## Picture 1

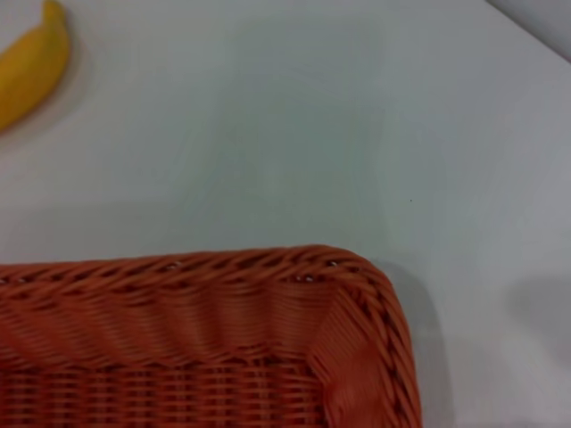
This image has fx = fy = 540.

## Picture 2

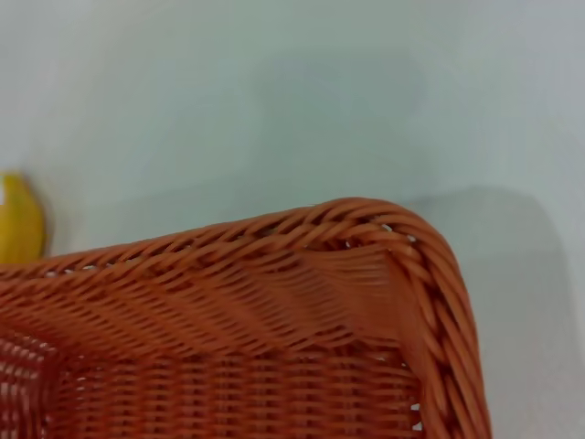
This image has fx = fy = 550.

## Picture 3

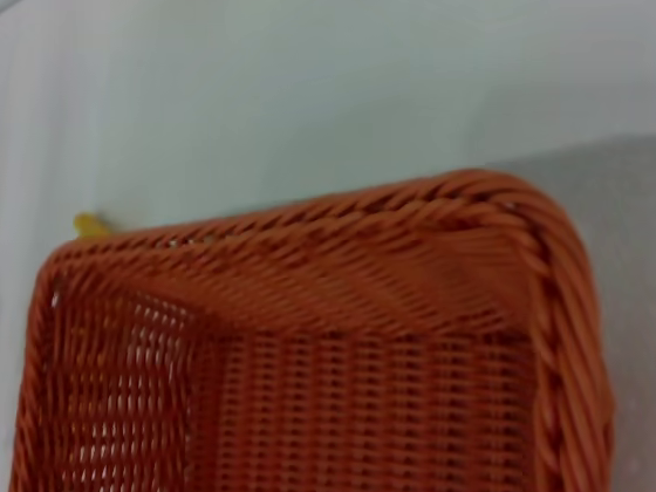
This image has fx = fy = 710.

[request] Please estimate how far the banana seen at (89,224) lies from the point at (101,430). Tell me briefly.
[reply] Close to 17.2 cm.
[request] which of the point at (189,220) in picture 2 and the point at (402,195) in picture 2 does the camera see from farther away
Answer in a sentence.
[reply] The more distant is the point at (189,220) in picture 2.
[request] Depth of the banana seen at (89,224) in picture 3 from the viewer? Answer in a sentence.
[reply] It's roughly 46.8 cm from the lens.
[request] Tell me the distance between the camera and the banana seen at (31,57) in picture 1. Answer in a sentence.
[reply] It's about 35.1 cm away.
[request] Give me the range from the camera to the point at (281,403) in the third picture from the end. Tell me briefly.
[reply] Around 28.8 cm.
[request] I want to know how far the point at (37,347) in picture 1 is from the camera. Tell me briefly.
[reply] About 28.2 cm.
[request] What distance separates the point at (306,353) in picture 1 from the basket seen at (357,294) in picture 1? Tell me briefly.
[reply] About 6.4 cm.
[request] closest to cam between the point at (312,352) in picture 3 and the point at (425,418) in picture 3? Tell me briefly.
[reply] Should be the point at (425,418) in picture 3.
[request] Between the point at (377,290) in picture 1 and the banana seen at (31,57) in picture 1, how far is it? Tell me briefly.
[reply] Best guess: 27.1 cm.
